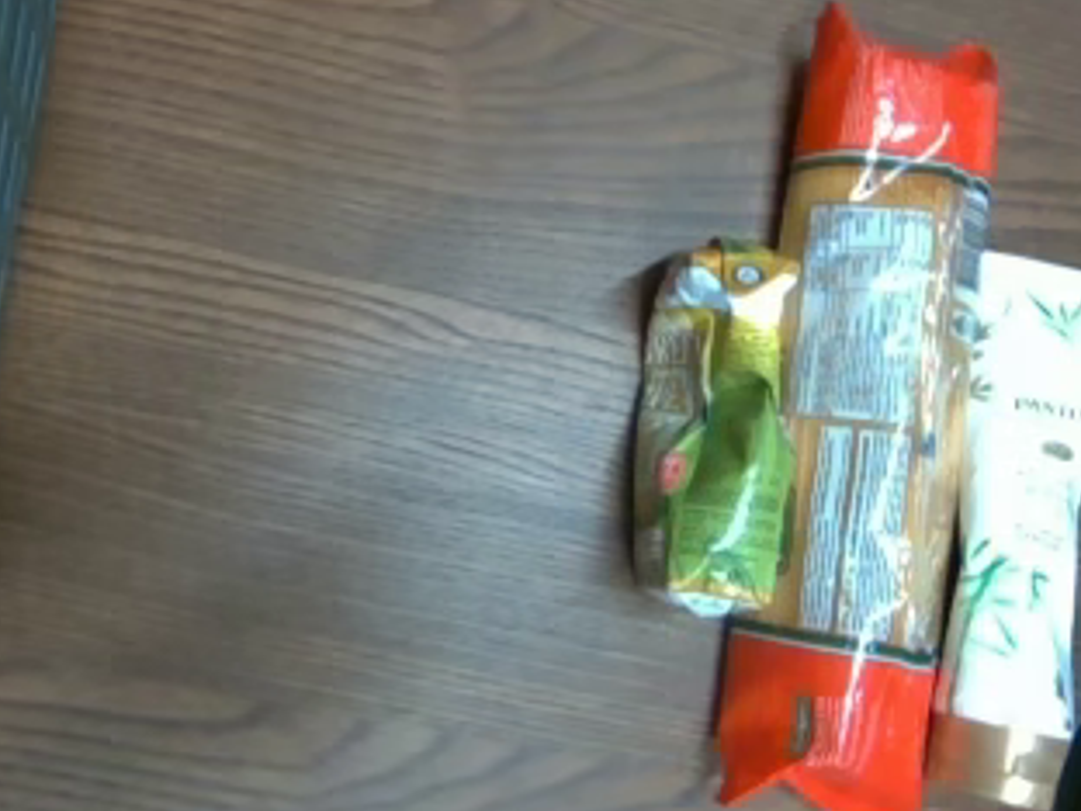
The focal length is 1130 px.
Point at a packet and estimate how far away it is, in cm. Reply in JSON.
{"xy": [715, 462], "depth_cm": 39.1}
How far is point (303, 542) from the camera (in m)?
0.427
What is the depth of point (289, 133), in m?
0.441
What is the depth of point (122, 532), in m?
0.421
